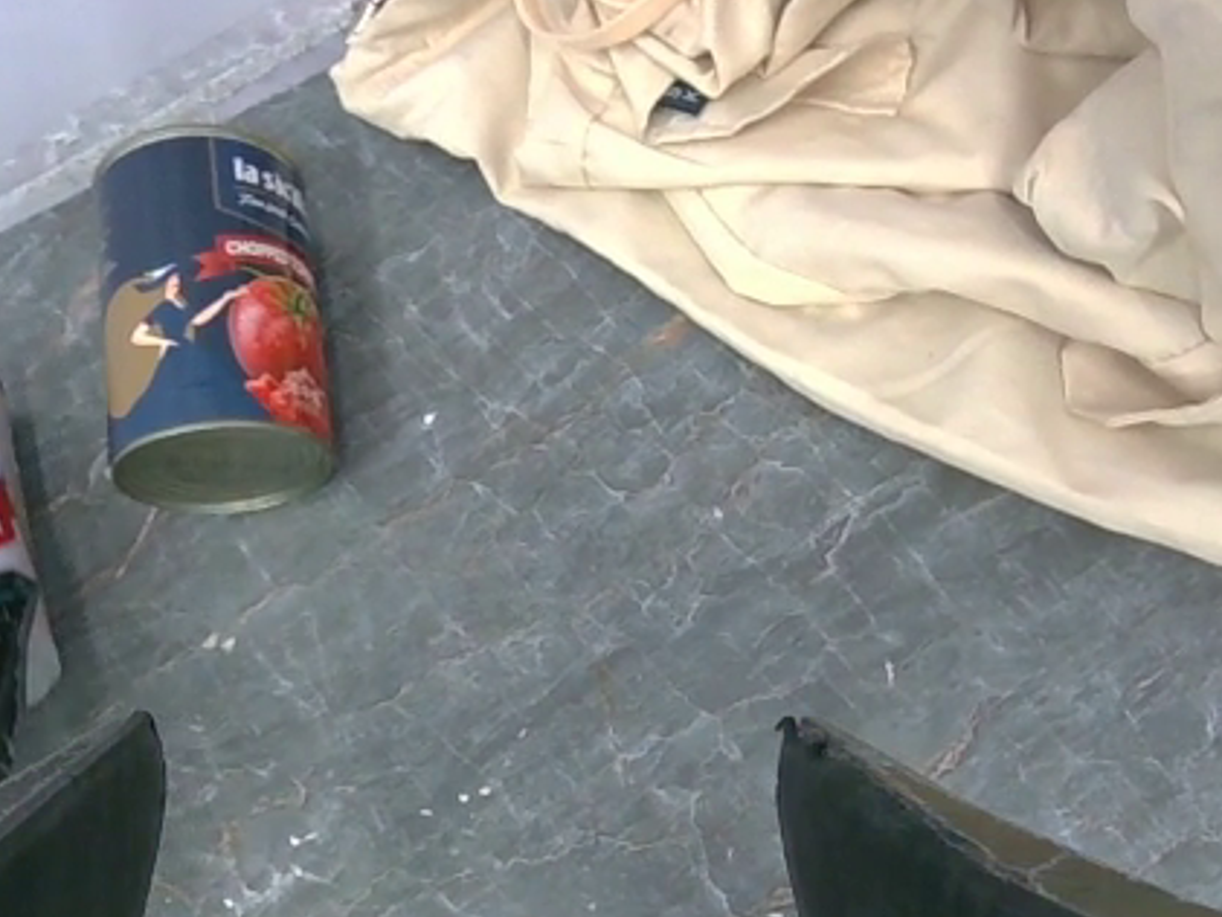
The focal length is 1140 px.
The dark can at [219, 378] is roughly 0.069 m across.
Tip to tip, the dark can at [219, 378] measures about 0.126 m.
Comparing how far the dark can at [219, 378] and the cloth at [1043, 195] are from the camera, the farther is the dark can.
